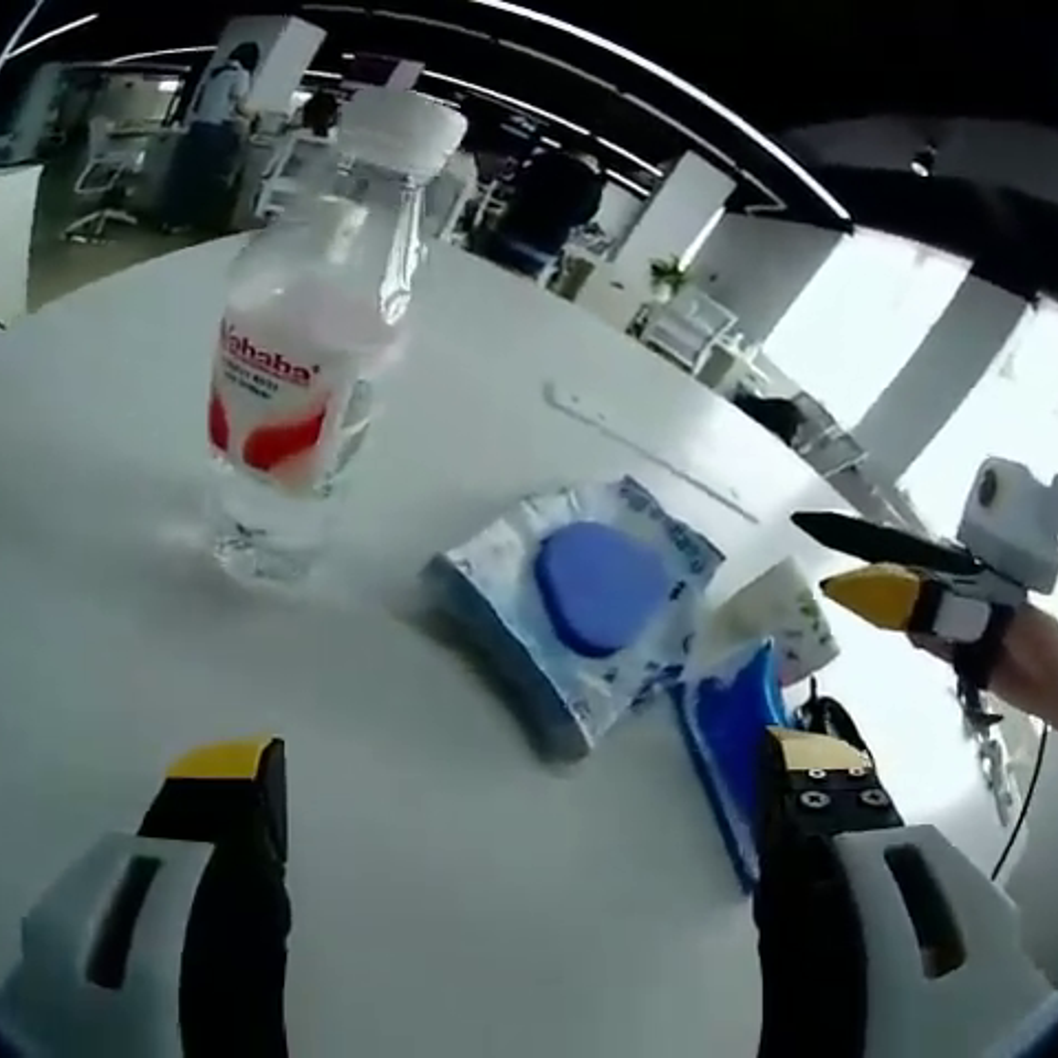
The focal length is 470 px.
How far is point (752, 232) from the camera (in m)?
4.13
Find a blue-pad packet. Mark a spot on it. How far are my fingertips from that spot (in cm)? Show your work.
Where the fingertips would meet: pixel (496, 723), depth ≈ 12.4 cm
Blue-pad packet: pixel (585, 609), depth ≈ 23.4 cm
Forward = object depth − fingertip depth = 23.4 − 12.4 = 11.0 cm
Right of the fingertips ≈ 4.3 cm
Down from the fingertips ≈ -1.7 cm
Straight-line distance = √(forward² + right² + down²) = √(11.0² + 4.3² + (-1.7)²) = 11.9 cm
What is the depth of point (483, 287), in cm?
65.9
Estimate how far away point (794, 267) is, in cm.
340.9
